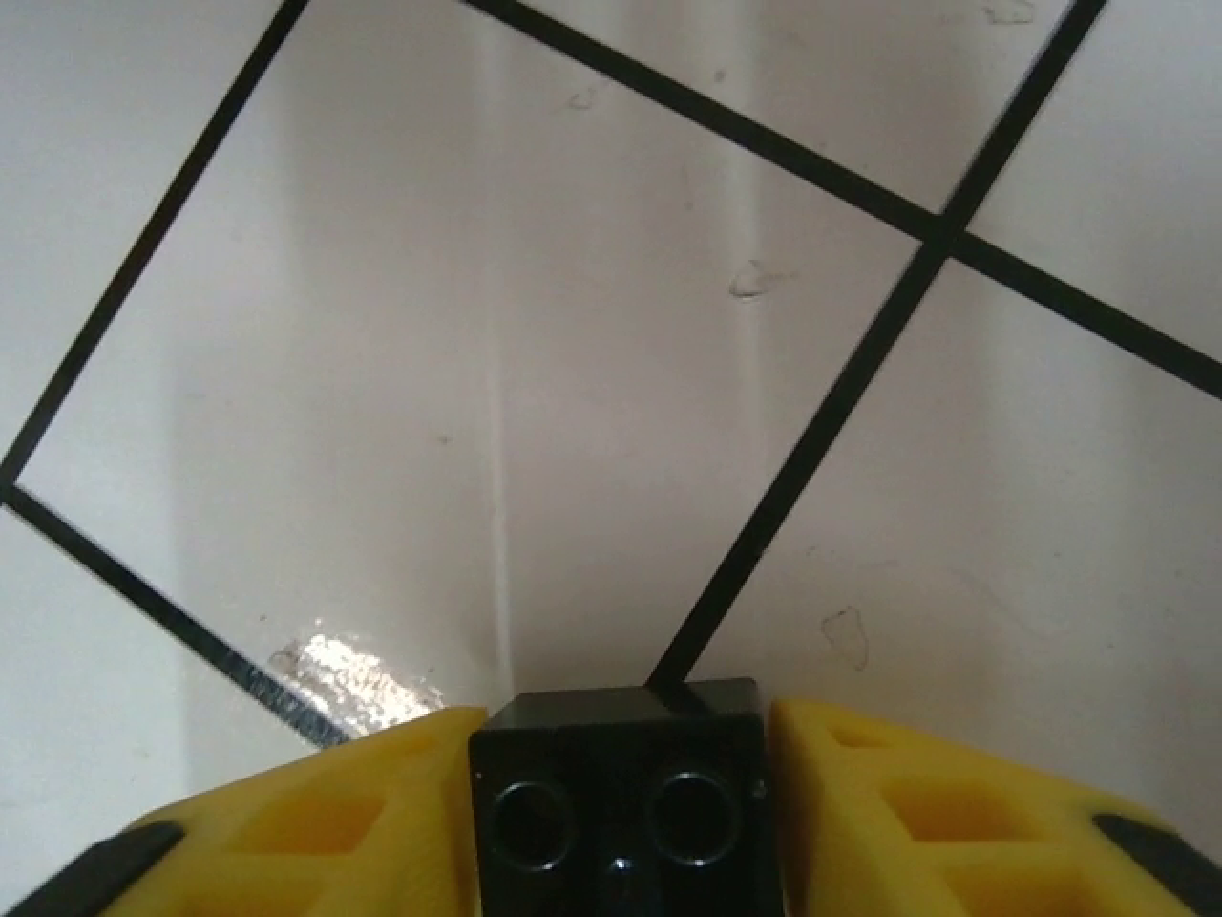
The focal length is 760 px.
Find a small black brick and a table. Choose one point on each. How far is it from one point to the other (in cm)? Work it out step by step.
Small black brick: pixel (621, 812), depth ≈ 7.6 cm
Table: pixel (478, 344), depth ≈ 10.5 cm
Gap across the image ≈ 5.6 cm
Depth gap = 10.5 - 7.6 = 2.9 cm
Straight-line distance = √(gap across the image² + depth gap²) = √(5.6² + 2.9²) = 6.3 cm
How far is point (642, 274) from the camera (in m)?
0.10
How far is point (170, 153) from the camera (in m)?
0.12
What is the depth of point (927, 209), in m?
0.10
